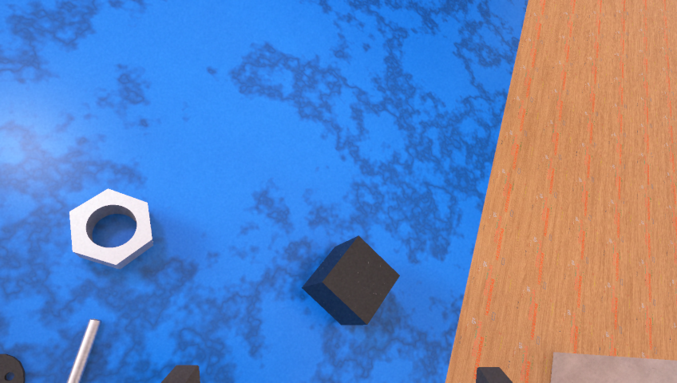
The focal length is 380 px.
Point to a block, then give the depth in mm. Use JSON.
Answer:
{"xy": [351, 282], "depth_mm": 239}

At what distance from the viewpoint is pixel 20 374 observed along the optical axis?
7.62 inches

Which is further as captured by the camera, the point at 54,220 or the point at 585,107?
the point at 585,107

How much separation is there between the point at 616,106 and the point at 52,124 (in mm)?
2764

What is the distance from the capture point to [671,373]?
44.39 inches

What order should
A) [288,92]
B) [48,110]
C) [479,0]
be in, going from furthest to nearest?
1. [479,0]
2. [288,92]
3. [48,110]

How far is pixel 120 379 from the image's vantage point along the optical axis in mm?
211

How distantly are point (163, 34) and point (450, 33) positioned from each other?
11.53 inches

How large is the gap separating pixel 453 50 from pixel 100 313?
0.39 m

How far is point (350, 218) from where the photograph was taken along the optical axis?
29.9cm

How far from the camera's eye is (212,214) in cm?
25.8

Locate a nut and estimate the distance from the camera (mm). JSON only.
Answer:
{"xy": [100, 210], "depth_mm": 219}

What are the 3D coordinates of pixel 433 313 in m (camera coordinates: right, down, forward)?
(0.075, 0.097, 0.302)

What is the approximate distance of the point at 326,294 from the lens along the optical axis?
0.24 m

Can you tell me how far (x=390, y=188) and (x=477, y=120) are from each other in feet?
0.46

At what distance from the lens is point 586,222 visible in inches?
71.67

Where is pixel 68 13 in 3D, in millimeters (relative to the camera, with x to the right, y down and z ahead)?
(-185, -122, 262)

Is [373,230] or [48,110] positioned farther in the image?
[373,230]

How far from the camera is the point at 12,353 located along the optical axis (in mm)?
197
